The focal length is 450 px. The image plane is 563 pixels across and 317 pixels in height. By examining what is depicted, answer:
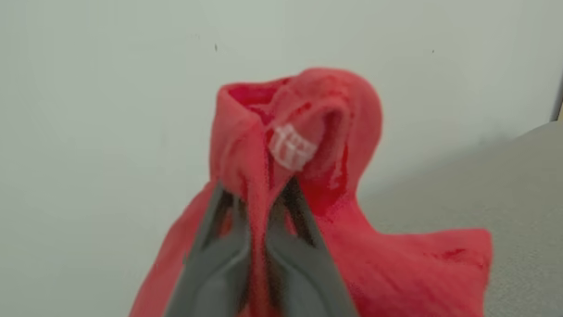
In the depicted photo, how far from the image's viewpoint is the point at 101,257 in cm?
58.9

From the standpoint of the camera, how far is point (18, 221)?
1.635 ft

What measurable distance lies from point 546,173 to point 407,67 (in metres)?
0.33

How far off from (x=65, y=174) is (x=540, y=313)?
571mm

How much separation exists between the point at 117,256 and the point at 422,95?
2.361ft

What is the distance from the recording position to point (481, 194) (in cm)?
79.3

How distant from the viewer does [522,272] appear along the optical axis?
59.8 centimetres

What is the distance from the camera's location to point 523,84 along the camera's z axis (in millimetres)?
1361

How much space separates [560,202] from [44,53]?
0.80 meters

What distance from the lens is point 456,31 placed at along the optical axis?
1018mm

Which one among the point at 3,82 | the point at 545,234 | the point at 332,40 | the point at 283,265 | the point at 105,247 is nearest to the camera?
the point at 283,265

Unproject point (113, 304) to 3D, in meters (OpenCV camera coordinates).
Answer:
(-0.236, 0.206, 0.625)

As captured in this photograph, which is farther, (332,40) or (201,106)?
(332,40)

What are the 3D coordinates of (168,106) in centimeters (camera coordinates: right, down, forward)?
(-14.9, -7.0, 59.1)

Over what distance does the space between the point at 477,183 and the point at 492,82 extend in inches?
19.37

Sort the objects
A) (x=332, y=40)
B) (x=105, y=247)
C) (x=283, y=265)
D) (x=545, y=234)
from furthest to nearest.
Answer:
(x=332, y=40), (x=545, y=234), (x=105, y=247), (x=283, y=265)

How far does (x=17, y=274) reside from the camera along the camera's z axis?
1.691ft

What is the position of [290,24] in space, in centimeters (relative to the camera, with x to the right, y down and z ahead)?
(1.4, -20.6, 69.3)

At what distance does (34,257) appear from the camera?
52.4cm

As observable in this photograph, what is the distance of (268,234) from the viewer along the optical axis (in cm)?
8.8

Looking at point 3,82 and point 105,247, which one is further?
point 105,247

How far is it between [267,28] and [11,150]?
1.255 feet

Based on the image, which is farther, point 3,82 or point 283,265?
point 3,82
